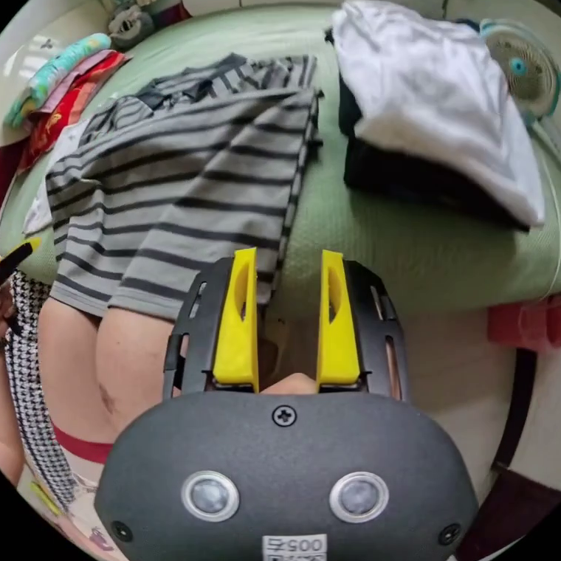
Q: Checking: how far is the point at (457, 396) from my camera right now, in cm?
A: about 52.9 cm
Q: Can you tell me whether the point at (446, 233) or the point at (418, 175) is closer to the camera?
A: the point at (418, 175)
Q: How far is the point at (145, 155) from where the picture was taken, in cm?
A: about 21.4 cm
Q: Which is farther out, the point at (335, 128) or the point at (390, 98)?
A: the point at (335, 128)
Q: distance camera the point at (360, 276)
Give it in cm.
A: about 9.3 cm
